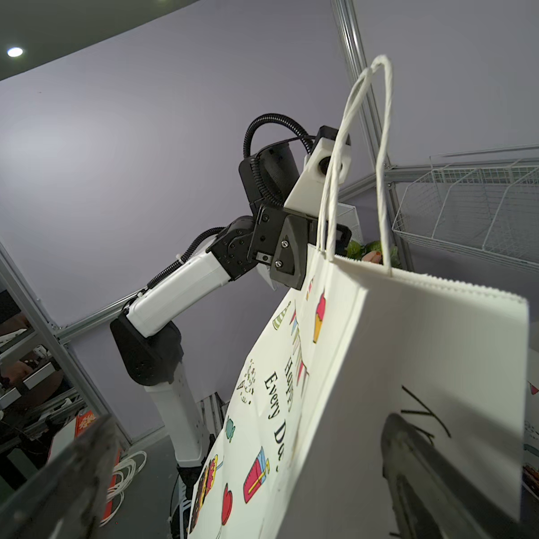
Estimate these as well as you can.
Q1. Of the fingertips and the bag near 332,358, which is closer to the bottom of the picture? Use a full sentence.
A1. The fingertips are closer to the bottom edge than the bag near 332,358.

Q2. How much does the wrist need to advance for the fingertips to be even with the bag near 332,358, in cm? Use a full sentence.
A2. Looking down the gripper's axis, the fingertips are behind the bag near 332,358 by 1.3 cm.

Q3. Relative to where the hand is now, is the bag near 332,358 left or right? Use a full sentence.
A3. The side of the gripper that the bag near 332,358 is on is the right.

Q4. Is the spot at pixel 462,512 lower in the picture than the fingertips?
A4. Yes.

